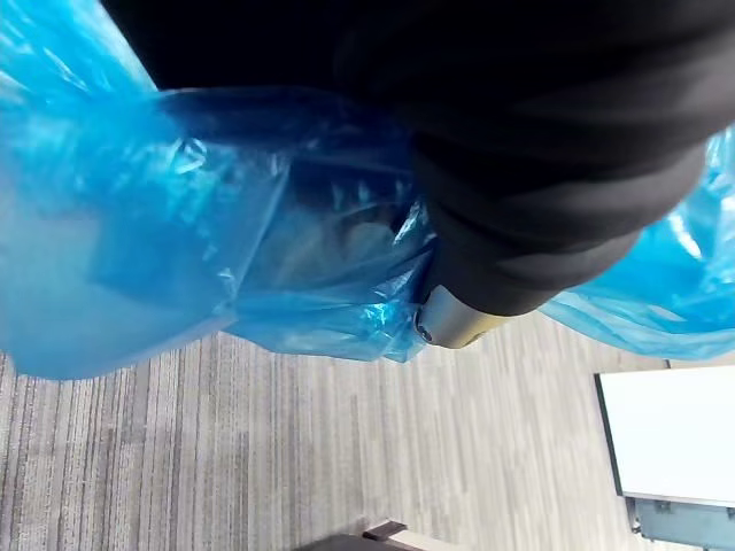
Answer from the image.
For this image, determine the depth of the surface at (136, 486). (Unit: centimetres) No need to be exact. The depth is 56 centimetres.
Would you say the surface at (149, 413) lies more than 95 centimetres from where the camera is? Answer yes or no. No.
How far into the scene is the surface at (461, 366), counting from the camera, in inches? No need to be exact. Close to 47 inches.
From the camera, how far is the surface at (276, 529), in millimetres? Its depth is about 696 millimetres.
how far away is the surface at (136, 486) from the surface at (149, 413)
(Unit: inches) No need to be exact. About 4 inches, straight-line.
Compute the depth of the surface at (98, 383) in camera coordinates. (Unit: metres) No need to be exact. Close to 0.55 metres.
